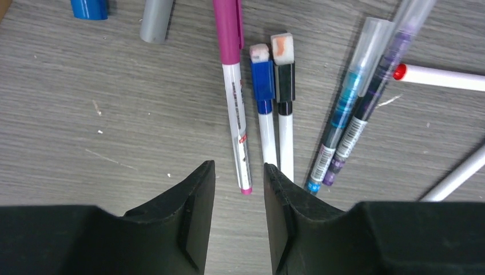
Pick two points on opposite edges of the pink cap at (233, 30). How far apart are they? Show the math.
Real span ≈ 1.4 cm
Endpoints: (217, 32), (243, 30)
Span in the image = sqrt((243 - 217)^2 + (32 - 30)^2) = 26 px
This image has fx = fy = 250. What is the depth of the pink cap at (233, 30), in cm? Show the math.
Distance = focal length * real span / span in the image = 250 * 1.4 / 26 = 13.5 cm
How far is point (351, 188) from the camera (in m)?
0.204
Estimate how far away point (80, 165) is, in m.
0.179
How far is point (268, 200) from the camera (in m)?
0.119
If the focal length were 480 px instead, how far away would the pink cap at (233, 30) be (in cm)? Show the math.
Distance = focal length * real span / span in the image = 480 * 1.4 / 26 = 25.8 cm
